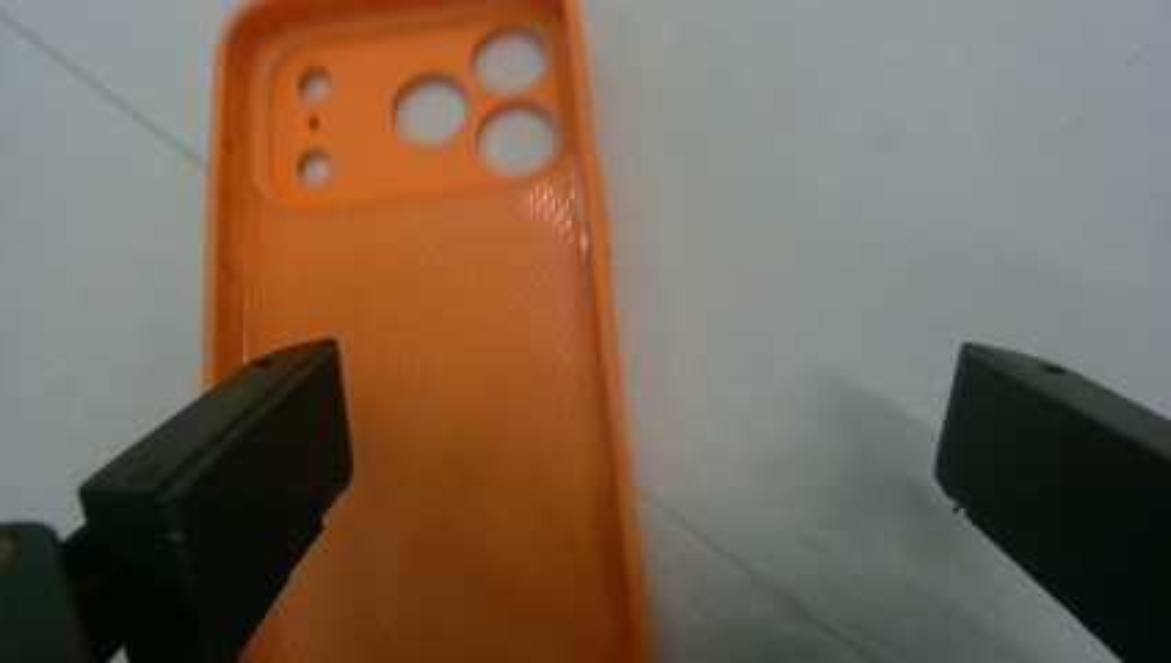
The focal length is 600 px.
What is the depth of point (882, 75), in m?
0.127
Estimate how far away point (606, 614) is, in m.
0.106
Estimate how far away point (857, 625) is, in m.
0.103
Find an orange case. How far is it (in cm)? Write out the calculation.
Position in the image: (432, 258)
Edge pixels: (206, 357), (612, 313)
Span in the image = √((612 − 206)² + (357 − 313)²) = 408 px
True span ≈ 8.1 cm
Distance from the camera = focal length × true span / span in the image = 600 × 8.1 / 408 = 11.9 cm
